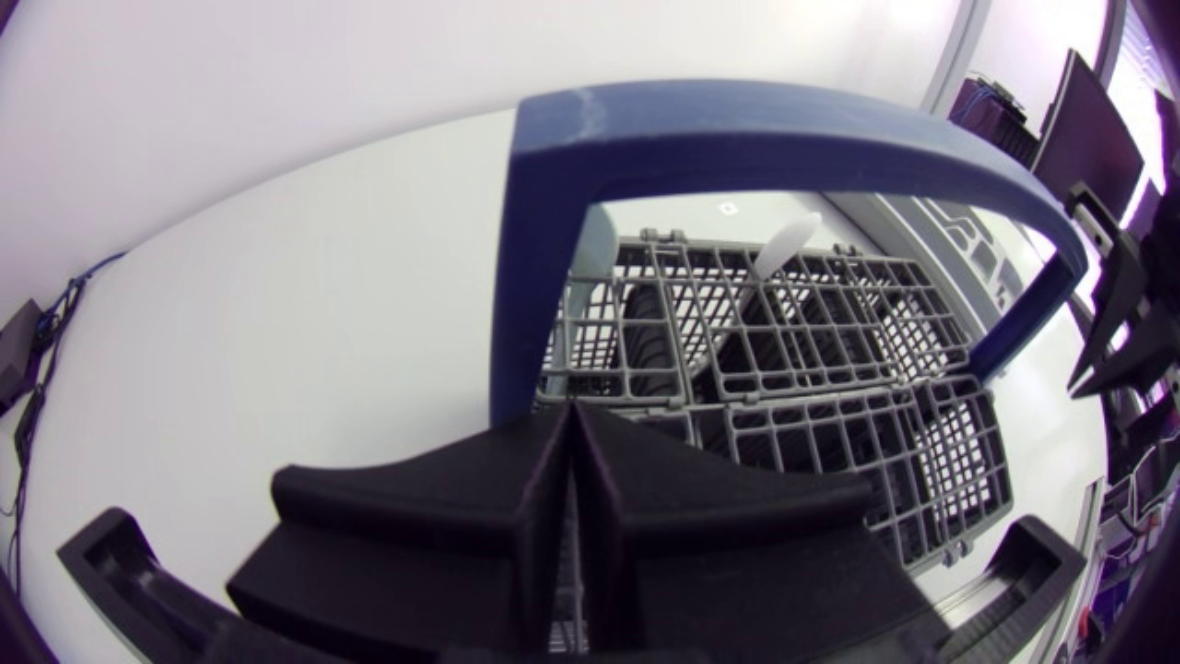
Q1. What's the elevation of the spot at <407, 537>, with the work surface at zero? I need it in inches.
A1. 7.3 inches

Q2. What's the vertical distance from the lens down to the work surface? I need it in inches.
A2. 9.1 inches

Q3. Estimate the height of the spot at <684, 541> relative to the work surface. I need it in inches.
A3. 7.4 inches

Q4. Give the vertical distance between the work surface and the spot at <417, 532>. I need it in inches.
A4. 7.4 inches

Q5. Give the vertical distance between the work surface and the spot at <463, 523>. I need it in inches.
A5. 7.4 inches

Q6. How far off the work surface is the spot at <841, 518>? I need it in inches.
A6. 7.5 inches

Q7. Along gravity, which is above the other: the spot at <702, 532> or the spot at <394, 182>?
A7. the spot at <702, 532>

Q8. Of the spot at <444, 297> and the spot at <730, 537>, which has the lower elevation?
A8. the spot at <444, 297>

